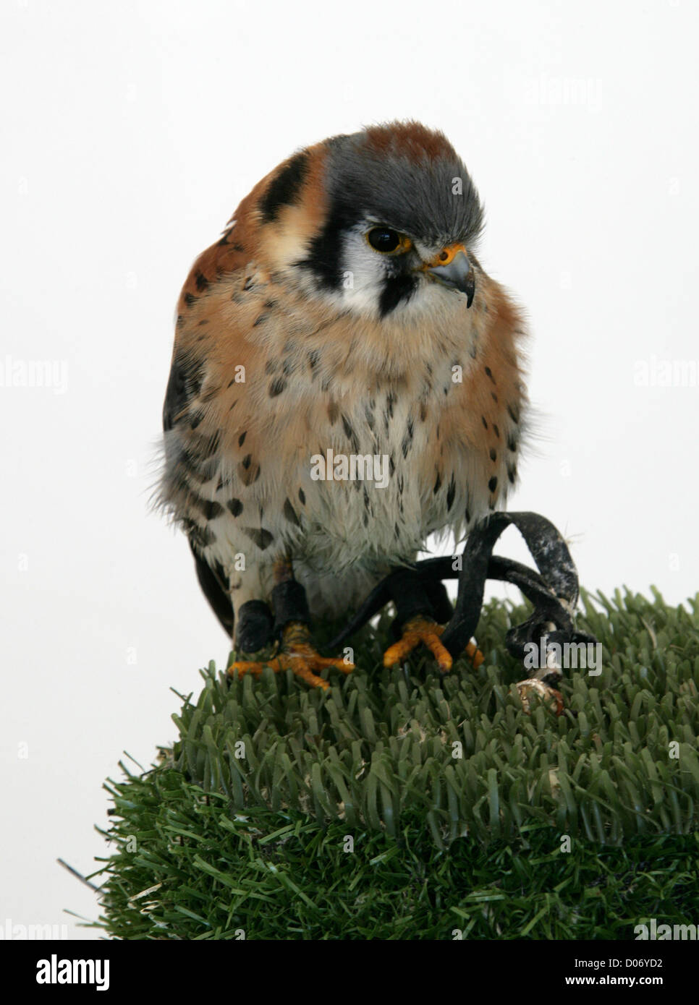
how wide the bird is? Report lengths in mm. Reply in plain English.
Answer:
Best guess: 111 millimetres.
